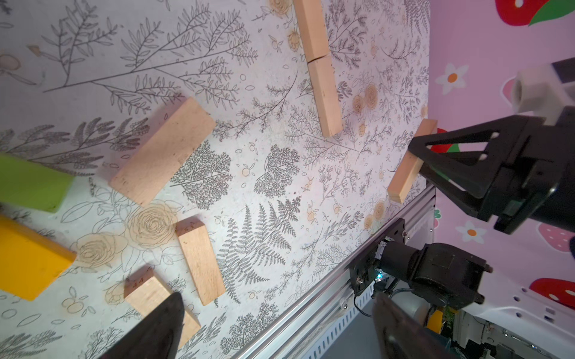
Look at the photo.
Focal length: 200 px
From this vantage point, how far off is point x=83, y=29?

0.134 m

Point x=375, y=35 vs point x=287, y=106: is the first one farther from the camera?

yes

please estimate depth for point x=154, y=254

0.178 m

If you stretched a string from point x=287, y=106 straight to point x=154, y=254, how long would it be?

0.199 m

